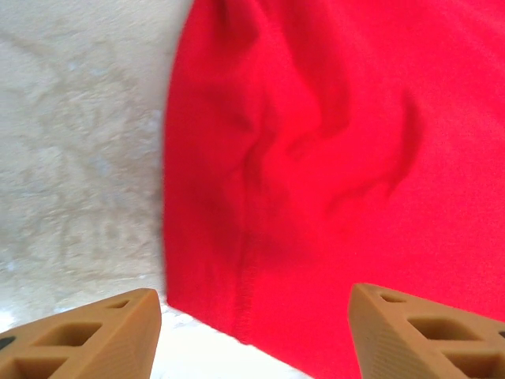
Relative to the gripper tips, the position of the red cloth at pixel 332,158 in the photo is higher.
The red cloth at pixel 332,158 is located 0.10 m from the end effector's fingertips.
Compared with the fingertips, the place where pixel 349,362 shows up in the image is lower.
